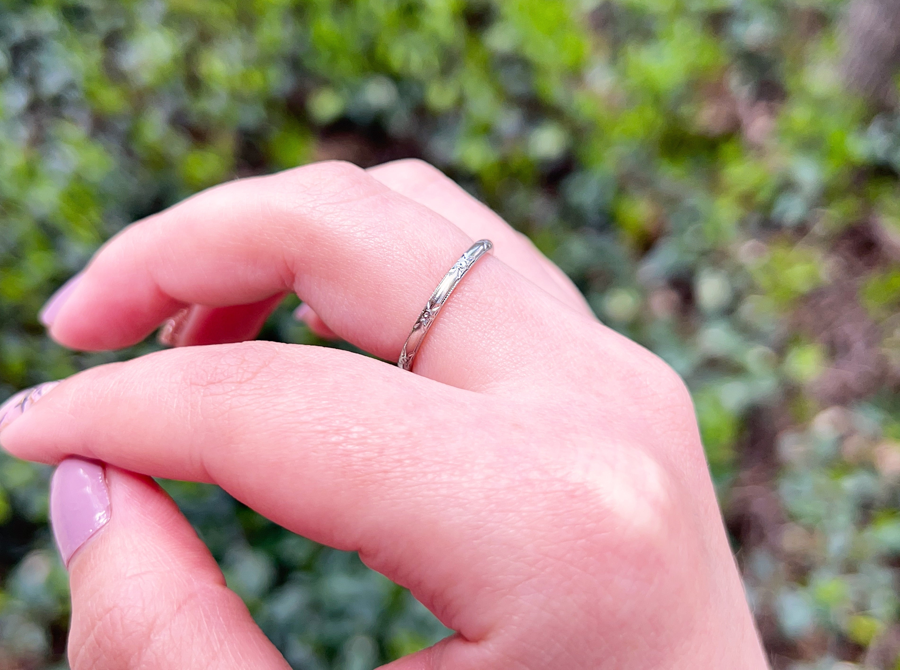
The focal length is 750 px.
Tell me how long the ring is, end to end. Measure in cm. No need to be exact. Don't use digits.
Two centimetres

